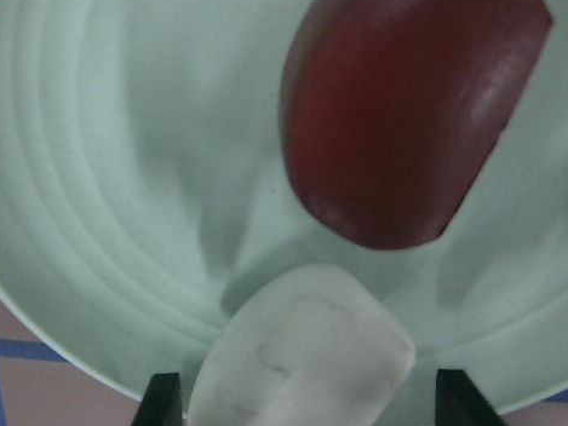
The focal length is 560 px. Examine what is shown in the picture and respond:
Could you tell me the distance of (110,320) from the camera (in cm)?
16.5

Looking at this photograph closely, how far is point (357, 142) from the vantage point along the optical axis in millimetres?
103

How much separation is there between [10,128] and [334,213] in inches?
3.17

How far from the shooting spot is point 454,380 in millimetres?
146

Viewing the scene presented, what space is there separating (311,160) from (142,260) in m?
0.08

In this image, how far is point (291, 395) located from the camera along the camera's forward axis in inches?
5.51

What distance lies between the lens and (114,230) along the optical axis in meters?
0.16

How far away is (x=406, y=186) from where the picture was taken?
108 mm

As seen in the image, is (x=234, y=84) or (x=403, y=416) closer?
(x=234, y=84)

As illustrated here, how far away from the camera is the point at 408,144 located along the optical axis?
0.338 ft

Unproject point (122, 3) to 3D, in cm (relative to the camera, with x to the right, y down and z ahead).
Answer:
(-3.6, -4.7, 12.4)

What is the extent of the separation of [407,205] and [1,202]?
0.321 ft

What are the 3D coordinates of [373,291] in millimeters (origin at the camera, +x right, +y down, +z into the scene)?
(28, 25, 179)

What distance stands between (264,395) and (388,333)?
36mm

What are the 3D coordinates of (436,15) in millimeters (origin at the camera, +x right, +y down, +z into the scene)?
(25, -33, 94)

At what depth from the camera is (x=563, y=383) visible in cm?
17.1

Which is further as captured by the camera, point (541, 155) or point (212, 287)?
point (212, 287)

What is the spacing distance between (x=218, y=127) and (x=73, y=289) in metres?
0.06

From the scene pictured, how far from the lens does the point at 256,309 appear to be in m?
0.16

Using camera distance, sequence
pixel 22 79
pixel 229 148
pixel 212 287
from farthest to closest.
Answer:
pixel 212 287 > pixel 229 148 > pixel 22 79

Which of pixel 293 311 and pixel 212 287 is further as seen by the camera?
pixel 212 287

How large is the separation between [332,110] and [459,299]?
10.3cm

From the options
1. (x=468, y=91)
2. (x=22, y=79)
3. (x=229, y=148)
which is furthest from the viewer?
(x=229, y=148)
